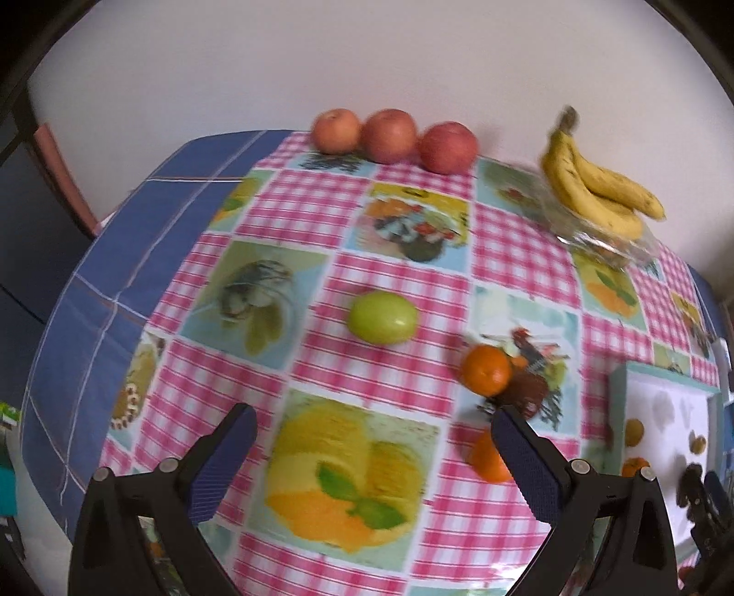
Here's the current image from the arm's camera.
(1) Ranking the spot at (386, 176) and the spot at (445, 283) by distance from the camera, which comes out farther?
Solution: The spot at (386, 176).
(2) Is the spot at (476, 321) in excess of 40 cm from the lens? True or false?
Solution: False.
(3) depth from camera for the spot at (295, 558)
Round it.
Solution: 14 cm.
